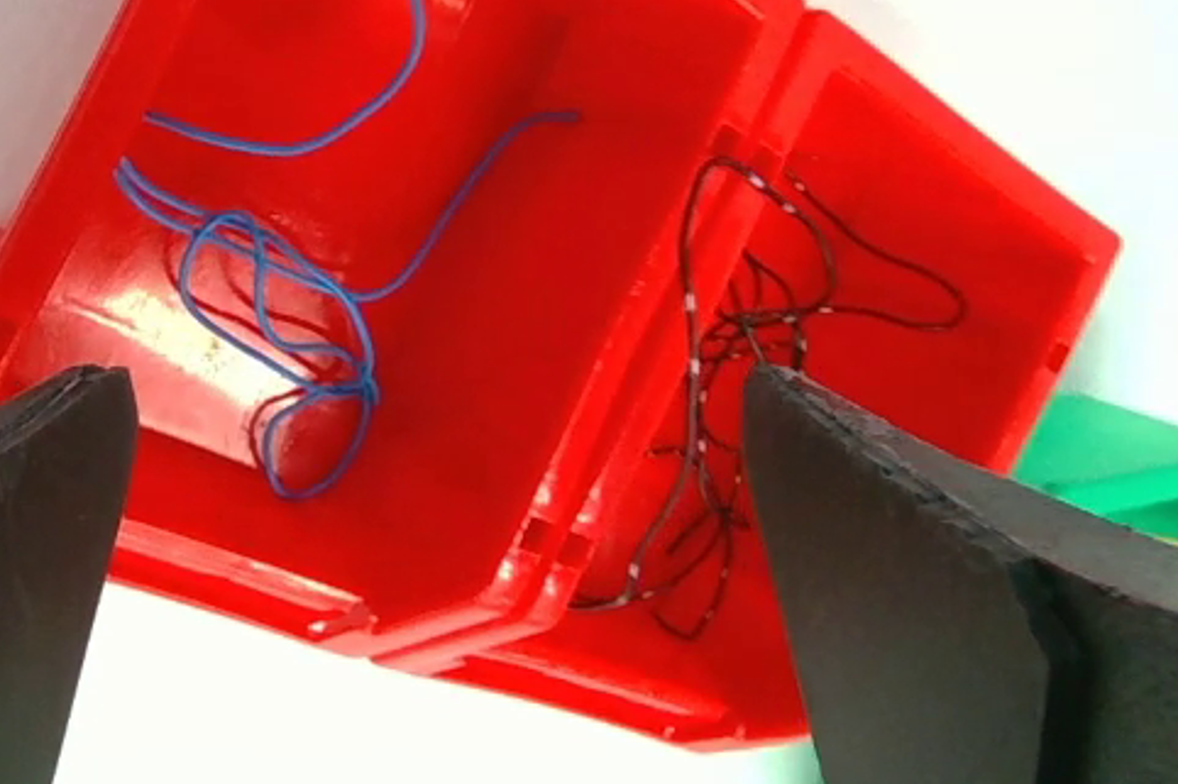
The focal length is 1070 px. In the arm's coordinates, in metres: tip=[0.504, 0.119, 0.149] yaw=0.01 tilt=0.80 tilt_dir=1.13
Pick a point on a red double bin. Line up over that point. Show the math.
Red double bin: pixel (607, 18)
Spot straight below the gripper: (238, 256)
Gap right in the picture ≈ 0.083 m
Gap up in the picture ≈ 0.057 m
Picture right, in the arm's axes = (cos(yaw), sin(yaw)) = (cos(0.01), sin(0.01)) = (1.000, 0.010)
Picture up, in the arm's axes = (-sin(yaw), cos(yaw)) = (-0.010, 1.000)
Move = gap right * picture right + gap up * picture up = 0.083 * (1.000, 0.010) + 0.057 * (-0.010, 1.000) = (0.082, 0.058) m
Goal = tip + move = (0.504, 0.119) + (0.082, 0.058) = (0.586, 0.177) m
Length of the move = sqrt(0.082^2 + 0.058^2) = 0.100 m
Lined up to begin with (within 0.02 m)? 0.100 >= 0.02, so no
